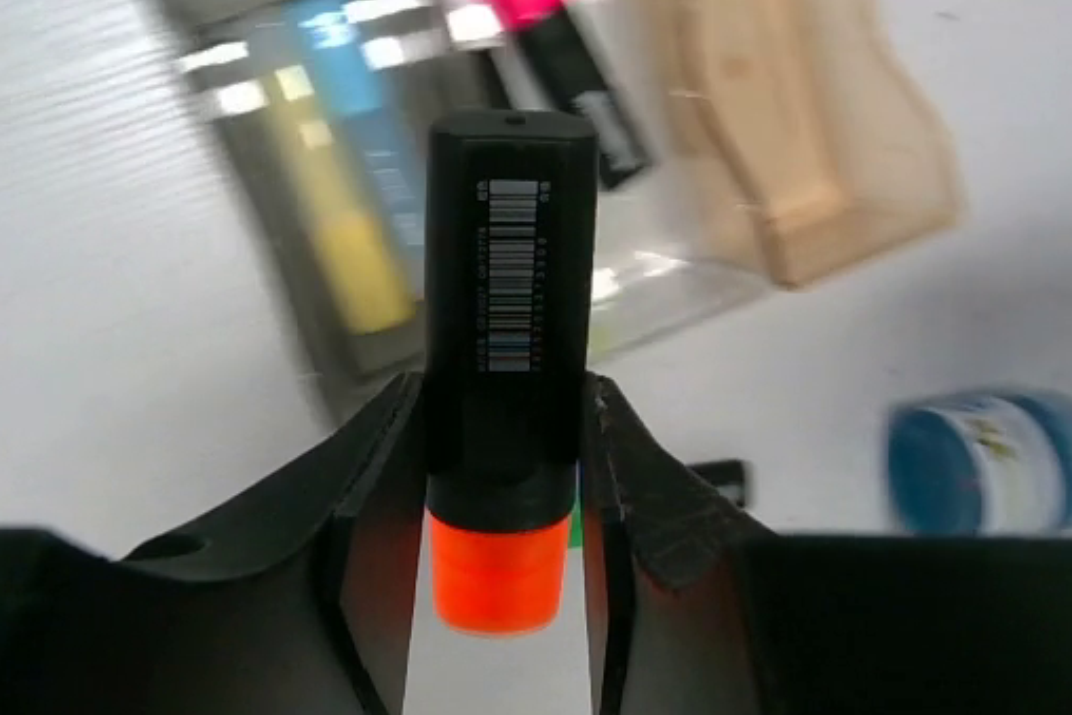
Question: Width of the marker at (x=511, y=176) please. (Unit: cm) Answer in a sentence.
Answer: That'd be about 2.5 centimetres.

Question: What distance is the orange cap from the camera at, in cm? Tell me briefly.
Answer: 14.5 centimetres, roughly.

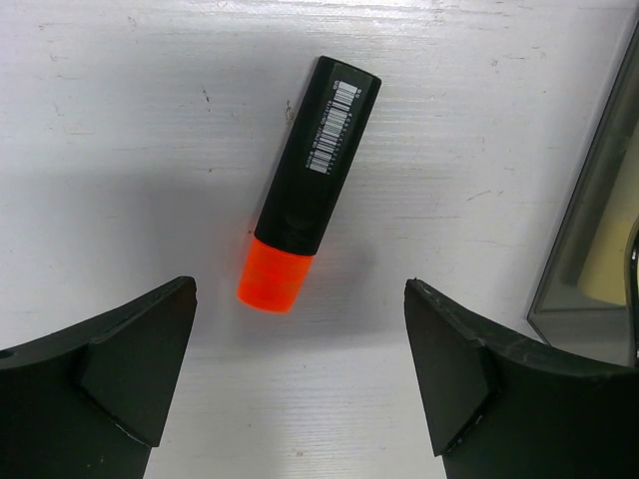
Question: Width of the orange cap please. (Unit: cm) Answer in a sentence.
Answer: That'd be about 2.5 centimetres.

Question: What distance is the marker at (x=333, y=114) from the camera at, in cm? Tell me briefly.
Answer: 13.9 centimetres, roughly.

